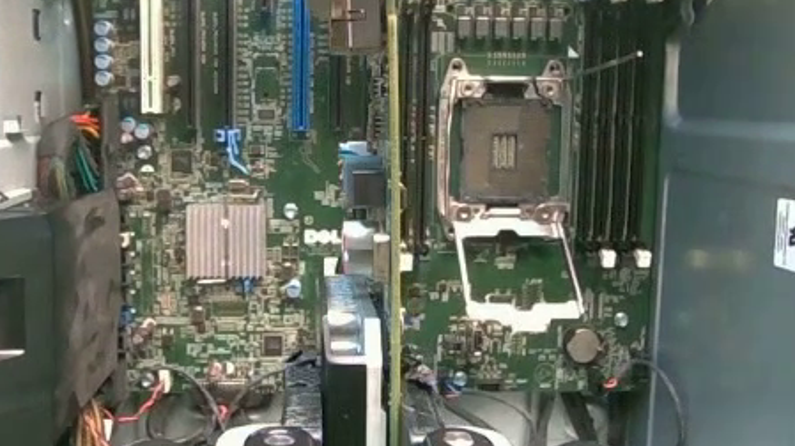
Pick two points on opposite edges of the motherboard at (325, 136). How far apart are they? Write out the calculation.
Actual size ≈ 31.0 cm
Edge pixels: (113, 150), (657, 116)
Apparent size = sqrt((657 - 113)^2 + (150 - 116)^2) = 545 px
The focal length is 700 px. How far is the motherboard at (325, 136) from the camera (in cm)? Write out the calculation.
Distance = focal length * actual size / apparent size = 700 * 31.0 / 545 = 39.8 cm
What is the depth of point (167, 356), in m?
0.404
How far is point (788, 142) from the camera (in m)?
0.296
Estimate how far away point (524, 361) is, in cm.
41.1
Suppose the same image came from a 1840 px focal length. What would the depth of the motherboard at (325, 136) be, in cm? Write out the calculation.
Distance = focal length * actual size / apparent size = 1840 * 31.0 / 545 = 104.7 cm
